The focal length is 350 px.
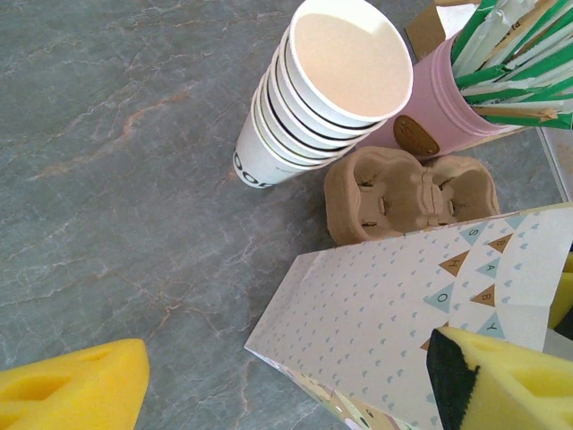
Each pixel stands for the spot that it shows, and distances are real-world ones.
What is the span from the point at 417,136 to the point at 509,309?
0.264 meters

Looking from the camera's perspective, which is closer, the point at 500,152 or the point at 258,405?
the point at 258,405

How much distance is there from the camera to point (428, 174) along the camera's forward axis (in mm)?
391

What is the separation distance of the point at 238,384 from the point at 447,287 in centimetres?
24.7

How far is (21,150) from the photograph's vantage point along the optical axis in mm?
308

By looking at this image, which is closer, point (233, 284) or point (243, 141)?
point (243, 141)

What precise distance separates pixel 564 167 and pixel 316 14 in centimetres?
68.9

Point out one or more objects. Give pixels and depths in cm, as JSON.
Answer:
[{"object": "pulp cup carrier", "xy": [407, 193], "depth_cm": 38.0}]

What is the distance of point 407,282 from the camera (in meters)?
0.191

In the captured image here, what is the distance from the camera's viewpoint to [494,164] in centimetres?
54.9

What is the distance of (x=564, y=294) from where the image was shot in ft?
0.629

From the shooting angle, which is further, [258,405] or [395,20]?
[395,20]

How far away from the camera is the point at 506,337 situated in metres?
0.133

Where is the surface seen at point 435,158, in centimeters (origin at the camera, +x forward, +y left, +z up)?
(39.9, -17.5, 6.6)

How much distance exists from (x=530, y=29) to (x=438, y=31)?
0.256 m

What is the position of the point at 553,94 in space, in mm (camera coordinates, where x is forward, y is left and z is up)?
(257, -200, 89)

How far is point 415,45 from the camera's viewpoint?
523 mm

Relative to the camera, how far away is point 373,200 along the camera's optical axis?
0.397m
